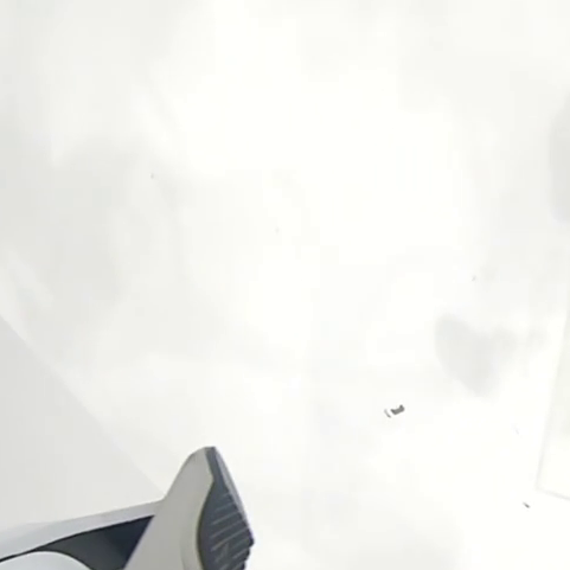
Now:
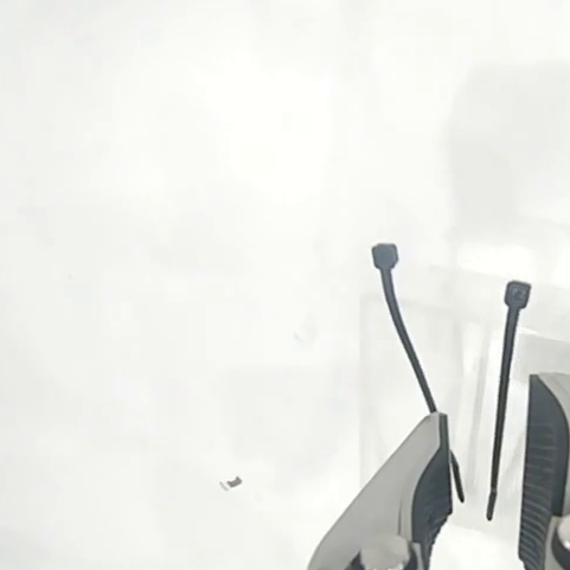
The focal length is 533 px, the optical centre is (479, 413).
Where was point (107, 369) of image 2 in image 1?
[296, 309]
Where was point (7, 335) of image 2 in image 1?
[212, 282]
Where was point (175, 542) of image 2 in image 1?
[335, 464]
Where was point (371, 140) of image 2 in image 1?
[569, 103]
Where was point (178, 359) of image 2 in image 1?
[362, 299]
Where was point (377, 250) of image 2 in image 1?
out of view
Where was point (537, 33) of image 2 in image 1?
out of view
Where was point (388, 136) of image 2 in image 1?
out of view
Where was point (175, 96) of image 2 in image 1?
[396, 71]
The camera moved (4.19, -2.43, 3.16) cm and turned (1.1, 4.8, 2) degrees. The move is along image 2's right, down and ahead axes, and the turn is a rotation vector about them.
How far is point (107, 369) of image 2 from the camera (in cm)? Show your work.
Same point in image 1: (296, 309)
Lens distortion: small
Without the rotation = (296, 309) rotated by (-1.1, -4.8, -2) degrees = (242, 324)
Parallax in x = 242 - 107 = 135 px
Pixels from centre = 242 - 479 = -237 px
Depth = (focal length × move right - pixels from centre × move ahead) / parallax = (533 × 4.19 - (-237) × 3.16) / 135 = (2233.27 - (-748.92)) / 135 = 2982.19 / 135 = 22.1 cm
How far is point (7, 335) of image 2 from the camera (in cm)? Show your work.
Same point in image 1: (212, 282)
Lens distortion: small
Without the rotation = (212, 282) rotated by (-1.1, -4.8, -2) degrees = (150, 297)
Parallax in x = 150 - 7 = 143 px
Pixels from centre = 150 - 479 = -329 px
Depth = (focal length × move right - pixels from centre × move ahead) / parallax = (533 × 4.19 - (-329) × 3.16) / 143 = (2233.27 - (-1039.64)) / 143 = 3272.91 / 143 = 22.9 cm
